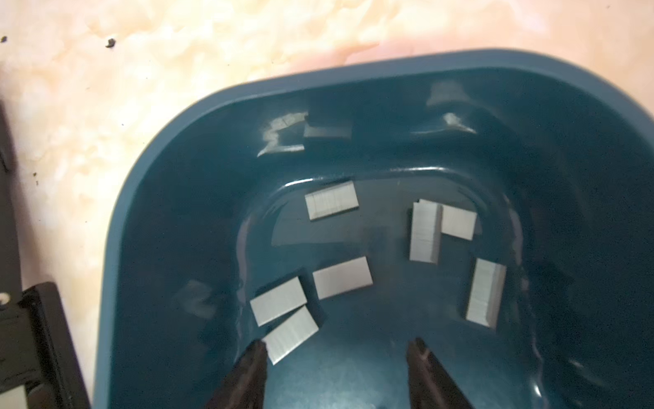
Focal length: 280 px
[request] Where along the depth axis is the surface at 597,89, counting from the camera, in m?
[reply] 0.071 m.
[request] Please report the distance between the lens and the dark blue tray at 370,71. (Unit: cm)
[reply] 8.2 cm.
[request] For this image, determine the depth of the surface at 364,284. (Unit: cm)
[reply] 13.2 cm.
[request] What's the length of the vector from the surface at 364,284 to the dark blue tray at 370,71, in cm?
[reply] 8.8 cm.
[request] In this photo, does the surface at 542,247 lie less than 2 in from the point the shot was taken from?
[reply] Nope.
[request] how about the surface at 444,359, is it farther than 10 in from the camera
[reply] Nope.
